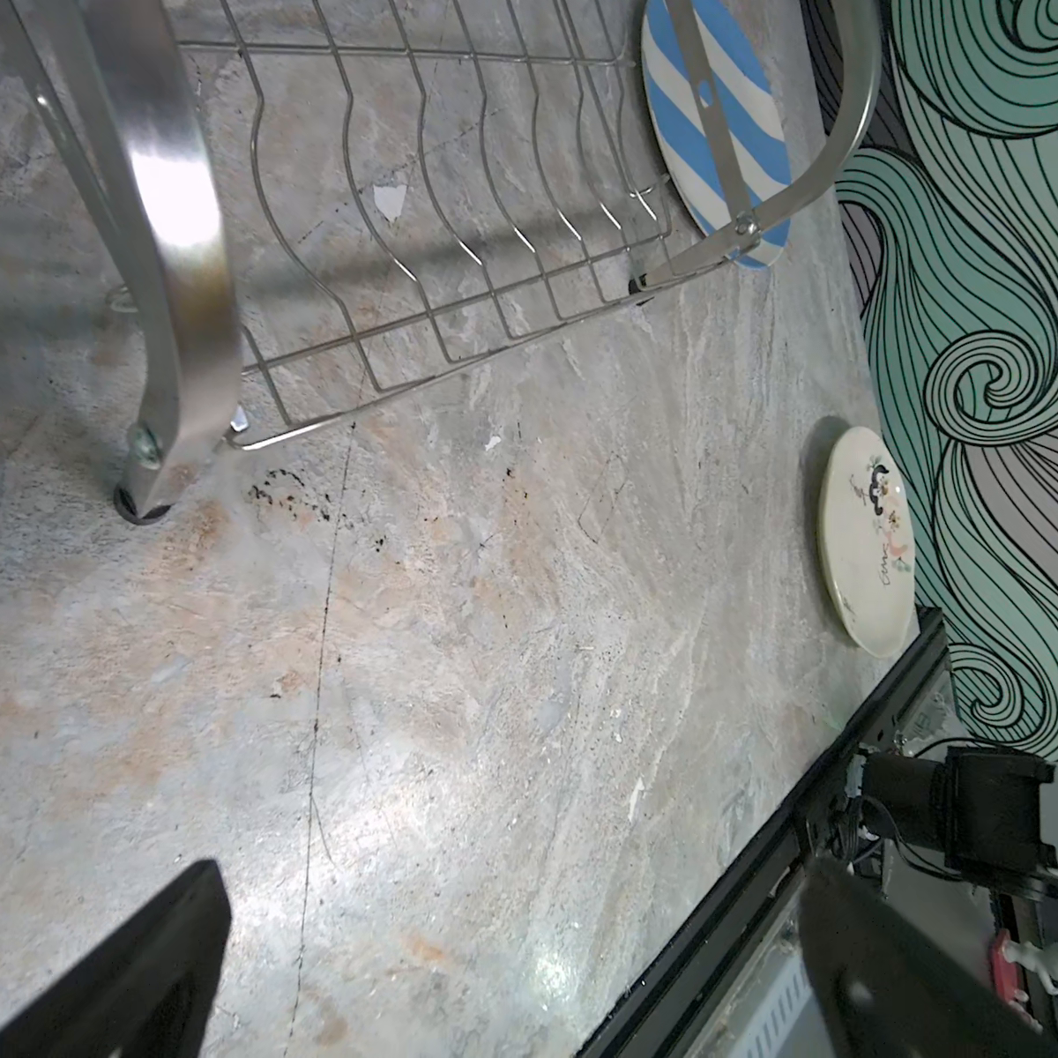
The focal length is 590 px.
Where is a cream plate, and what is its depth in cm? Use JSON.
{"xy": [863, 519], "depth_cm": 56.8}
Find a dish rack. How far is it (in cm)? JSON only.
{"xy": [428, 240], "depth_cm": 28.2}
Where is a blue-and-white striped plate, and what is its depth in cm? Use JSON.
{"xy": [740, 78], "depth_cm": 48.9}
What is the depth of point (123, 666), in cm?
19.1
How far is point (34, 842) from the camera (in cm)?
17.3
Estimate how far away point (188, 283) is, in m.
0.088
